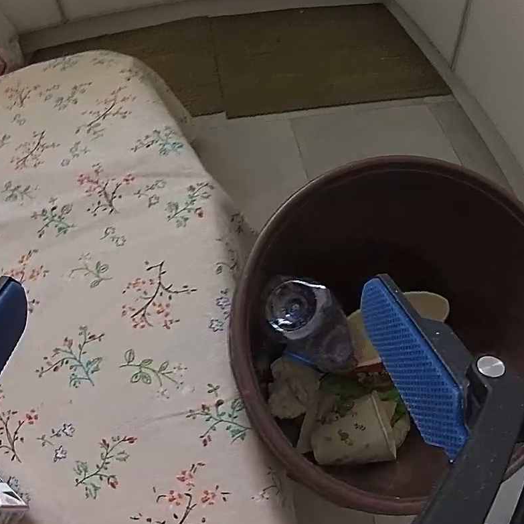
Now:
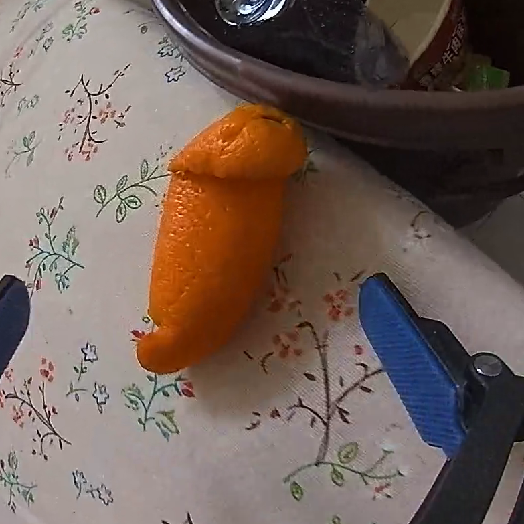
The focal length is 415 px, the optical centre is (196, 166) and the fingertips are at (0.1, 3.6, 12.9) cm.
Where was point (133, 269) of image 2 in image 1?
[124, 412]
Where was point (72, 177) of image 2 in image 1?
[117, 328]
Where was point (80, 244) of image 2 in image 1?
[99, 372]
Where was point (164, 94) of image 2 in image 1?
[203, 334]
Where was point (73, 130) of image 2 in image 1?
[136, 298]
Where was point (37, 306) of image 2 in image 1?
[47, 380]
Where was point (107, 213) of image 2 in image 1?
[127, 370]
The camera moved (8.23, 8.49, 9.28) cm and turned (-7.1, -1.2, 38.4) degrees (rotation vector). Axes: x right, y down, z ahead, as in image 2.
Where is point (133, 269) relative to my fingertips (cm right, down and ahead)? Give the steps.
Match in image 1: (124, 412)
Lens distortion: too large to triangulate
Depth by eye ≈ 15.9 cm
Right of the camera ≈ -2.5 cm
Down from the camera ≈ 4.1 cm
From the fingertips = (right, down, depth) - fingertips = (-2.5, 4.1, 15.9) - (0.1, 3.6, 12.9) = (-2.6, 0.5, 3.0) cm
Between the fingers? no
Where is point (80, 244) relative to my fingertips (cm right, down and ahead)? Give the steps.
Match in image 1: (99, 372)
Lens distortion: too large to triangulate
Depth by eye ≈ 17.8 cm
Right of the camera ≈ -5.2 cm
Down from the camera ≈ 3.5 cm
From the fingertips = (right, down, depth) - fingertips = (-5.2, 3.5, 17.8) - (0.1, 3.6, 12.9) = (-5.3, -0.1, 4.9) cm
Between the fingers? no
